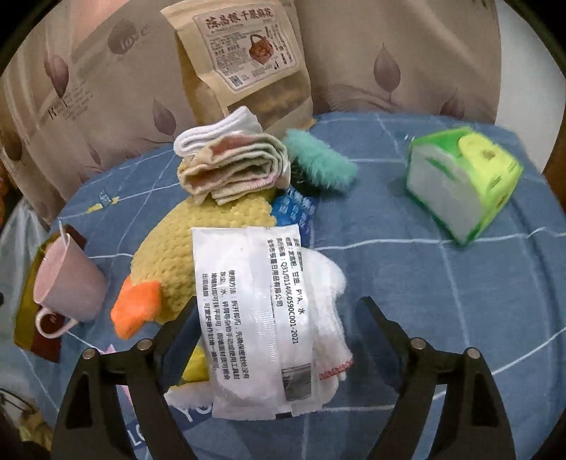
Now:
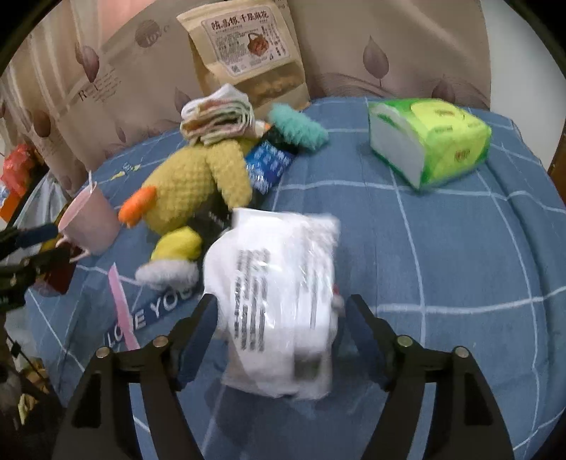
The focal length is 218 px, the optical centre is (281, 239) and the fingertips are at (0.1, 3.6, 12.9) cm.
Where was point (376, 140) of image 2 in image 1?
[415, 182]
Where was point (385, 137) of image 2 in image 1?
[431, 182]
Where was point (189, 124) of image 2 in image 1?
[196, 173]
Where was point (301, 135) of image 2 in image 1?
[333, 176]
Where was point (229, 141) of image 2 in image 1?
[253, 197]
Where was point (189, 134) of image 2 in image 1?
[195, 189]
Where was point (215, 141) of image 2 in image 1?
[234, 199]
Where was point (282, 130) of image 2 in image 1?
[309, 168]
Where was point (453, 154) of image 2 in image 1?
[497, 204]
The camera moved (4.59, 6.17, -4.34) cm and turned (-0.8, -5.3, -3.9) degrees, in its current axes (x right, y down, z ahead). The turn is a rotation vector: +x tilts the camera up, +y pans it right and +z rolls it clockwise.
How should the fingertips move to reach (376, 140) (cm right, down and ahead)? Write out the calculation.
Same point in image 1: (415, 182)
Lens distortion: too large to triangulate
Depth ≈ 20.8 cm
Right of the camera ≈ 10.5 cm
Down from the camera ≈ -11.0 cm
From the fingertips = (right, down, depth) - fingertips = (10.5, -11.0, 20.8) - (0.1, 3.6, 12.9) = (10.4, -14.6, 7.9) cm
Between the fingers? no
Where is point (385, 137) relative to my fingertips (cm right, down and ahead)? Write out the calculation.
Same point in image 1: (431, 182)
Lens distortion: too large to triangulate
Depth ≈ 18.6 cm
Right of the camera ≈ 10.6 cm
Down from the camera ≈ -10.5 cm
From the fingertips = (right, down, depth) - fingertips = (10.6, -10.5, 18.6) - (0.1, 3.6, 12.9) = (10.5, -14.1, 5.7) cm
Between the fingers? no
